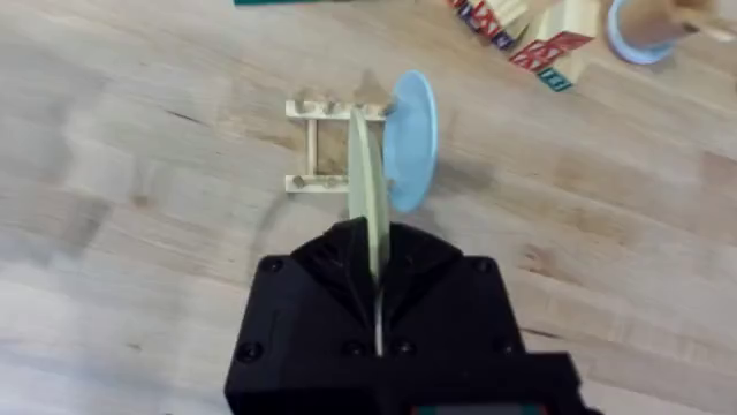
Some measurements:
Tell me which of the light blue plate at (x=411, y=137) and the spot at (x=628, y=258) is more distant from the lens. Tell me briefly. It would be the spot at (x=628, y=258).
Tell me which of the spot at (x=410, y=106) and the wooden dish rack at (x=328, y=145) is more distant from the lens. Tell me briefly. It would be the wooden dish rack at (x=328, y=145).
i need the depth for the spot at (x=234, y=114)
Roughly is fine. Tell me briefly. It's 39 centimeters away.
How far is the spot at (x=131, y=36) from me, looking through this camera? Roughly is fine. Tell me briefly. 38 centimeters or so.
